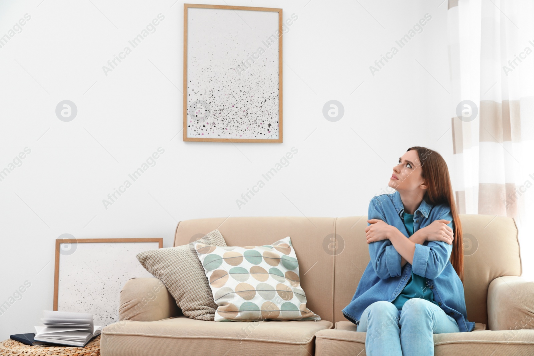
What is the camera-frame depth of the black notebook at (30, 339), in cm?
181.0
